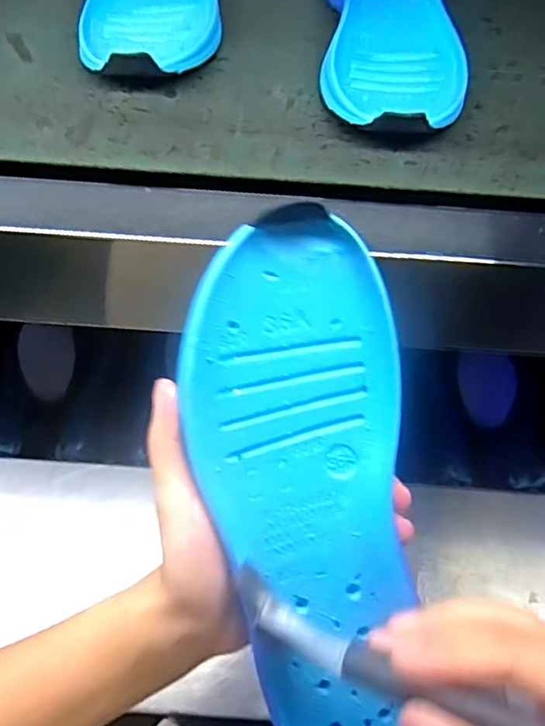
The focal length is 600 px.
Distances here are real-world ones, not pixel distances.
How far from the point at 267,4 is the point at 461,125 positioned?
0.613 feet

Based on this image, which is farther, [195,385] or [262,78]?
[262,78]

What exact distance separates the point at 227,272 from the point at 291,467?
0.300 ft

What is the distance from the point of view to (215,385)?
0.830 feet

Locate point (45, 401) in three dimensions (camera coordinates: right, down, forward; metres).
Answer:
(-0.293, 0.049, 0.772)

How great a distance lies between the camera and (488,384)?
2.607ft

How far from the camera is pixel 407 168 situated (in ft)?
1.239

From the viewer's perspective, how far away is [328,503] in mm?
271

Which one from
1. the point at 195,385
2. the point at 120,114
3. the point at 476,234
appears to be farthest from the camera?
the point at 120,114

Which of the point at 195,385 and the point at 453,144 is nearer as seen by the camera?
the point at 195,385

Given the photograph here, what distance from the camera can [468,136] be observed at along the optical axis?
39.6cm

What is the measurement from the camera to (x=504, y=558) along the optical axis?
681mm

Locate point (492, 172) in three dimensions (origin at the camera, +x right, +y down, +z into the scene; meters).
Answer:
(0.137, -0.120, 0.379)

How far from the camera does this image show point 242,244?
233mm

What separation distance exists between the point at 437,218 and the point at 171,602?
252 millimetres

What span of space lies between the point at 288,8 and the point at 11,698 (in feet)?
1.569

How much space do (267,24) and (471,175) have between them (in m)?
0.201

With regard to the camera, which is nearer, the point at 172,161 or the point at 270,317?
the point at 270,317

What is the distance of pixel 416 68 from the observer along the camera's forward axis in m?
0.403

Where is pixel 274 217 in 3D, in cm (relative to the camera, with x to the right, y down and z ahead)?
(0.1, -5.6, 23.0)

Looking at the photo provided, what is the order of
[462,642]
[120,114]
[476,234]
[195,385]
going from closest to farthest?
[462,642] → [195,385] → [476,234] → [120,114]

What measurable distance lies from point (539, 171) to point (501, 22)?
0.169m

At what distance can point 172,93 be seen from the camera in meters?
0.398
